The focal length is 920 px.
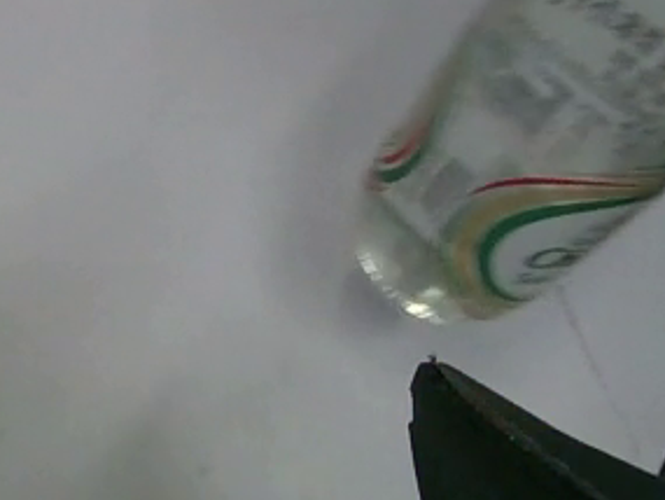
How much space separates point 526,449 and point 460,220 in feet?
0.472

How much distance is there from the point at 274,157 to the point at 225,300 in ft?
0.247

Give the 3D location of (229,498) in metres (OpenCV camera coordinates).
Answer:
(-0.035, 0.083, 0.303)

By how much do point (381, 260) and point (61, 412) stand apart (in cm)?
11.7

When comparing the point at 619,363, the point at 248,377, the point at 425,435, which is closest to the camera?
the point at 425,435

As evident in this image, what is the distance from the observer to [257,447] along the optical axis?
1.039 ft

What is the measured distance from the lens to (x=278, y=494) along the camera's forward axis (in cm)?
31.1

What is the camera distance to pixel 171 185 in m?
0.362

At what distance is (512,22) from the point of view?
22.2 cm

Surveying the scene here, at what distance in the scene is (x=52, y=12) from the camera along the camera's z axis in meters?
0.387

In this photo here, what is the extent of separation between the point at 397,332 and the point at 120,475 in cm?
12.6

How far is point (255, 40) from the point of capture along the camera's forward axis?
0.422 metres

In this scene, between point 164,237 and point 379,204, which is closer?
point 379,204

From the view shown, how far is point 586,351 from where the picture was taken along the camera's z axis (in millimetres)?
396

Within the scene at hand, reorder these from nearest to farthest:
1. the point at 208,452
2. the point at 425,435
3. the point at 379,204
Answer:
the point at 425,435 → the point at 379,204 → the point at 208,452

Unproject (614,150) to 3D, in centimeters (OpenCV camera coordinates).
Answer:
(6.2, -2.2, 21.7)

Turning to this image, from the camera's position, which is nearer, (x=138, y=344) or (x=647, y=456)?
(x=138, y=344)

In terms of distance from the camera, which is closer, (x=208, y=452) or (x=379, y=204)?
(x=379, y=204)

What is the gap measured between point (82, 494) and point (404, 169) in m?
0.143

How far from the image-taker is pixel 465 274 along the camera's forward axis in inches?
10.11

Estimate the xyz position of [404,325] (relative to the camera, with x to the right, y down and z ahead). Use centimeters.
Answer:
(2.7, 3.0, 36.8)

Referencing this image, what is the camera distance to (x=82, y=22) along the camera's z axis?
39.0 cm

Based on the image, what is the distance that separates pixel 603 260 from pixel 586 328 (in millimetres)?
40
